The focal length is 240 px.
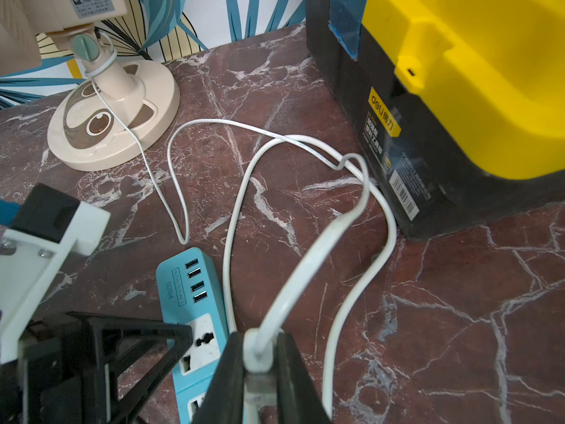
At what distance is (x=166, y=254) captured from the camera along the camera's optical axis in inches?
10.24

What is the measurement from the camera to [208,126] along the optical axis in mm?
342

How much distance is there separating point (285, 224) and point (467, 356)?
180 mm

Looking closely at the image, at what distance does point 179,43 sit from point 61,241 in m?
0.452

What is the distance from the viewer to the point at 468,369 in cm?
20.0

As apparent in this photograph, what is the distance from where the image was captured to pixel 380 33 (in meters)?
0.167

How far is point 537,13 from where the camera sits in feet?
0.323

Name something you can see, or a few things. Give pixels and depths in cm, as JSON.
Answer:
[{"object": "white plug", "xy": [256, 360], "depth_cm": 7.7}]

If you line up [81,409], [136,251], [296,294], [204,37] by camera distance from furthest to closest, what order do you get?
[204,37]
[136,251]
[81,409]
[296,294]

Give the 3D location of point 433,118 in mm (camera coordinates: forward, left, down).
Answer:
(144, -85, -49)

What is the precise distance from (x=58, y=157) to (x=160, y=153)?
6.03 inches

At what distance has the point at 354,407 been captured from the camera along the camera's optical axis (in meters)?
0.194

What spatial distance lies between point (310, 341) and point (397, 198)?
5.74 inches

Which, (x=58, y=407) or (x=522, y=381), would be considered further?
(x=522, y=381)

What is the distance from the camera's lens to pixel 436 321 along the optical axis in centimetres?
21.6

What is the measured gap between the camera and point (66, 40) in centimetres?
25.8

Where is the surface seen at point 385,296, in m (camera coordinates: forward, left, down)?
(0.226, -0.091, 0.071)

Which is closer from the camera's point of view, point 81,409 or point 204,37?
point 81,409
